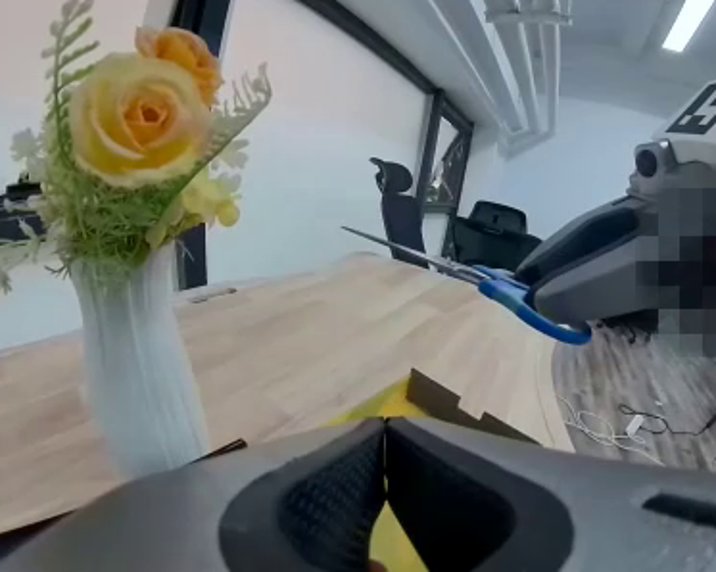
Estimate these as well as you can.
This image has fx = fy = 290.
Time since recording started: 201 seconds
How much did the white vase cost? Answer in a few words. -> Can't tell from the photo.
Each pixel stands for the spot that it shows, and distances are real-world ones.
What's the straight distance from the point at (x=329, y=89) over to the point at (x=536, y=219)? -> approximately 313.6cm
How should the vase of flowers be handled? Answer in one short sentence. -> Grip the vase gently around its body and keep it upright.
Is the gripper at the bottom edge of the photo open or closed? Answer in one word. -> Closed
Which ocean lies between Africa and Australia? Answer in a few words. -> The Indian Ocean
the point at (x=473, y=77) vs the point at (x=594, y=70), which is further away -> the point at (x=594, y=70)
depth of the scissors at (x=521, y=298) -> approximately 14.3cm
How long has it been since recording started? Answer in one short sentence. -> It has been 201 seconds since recording started.
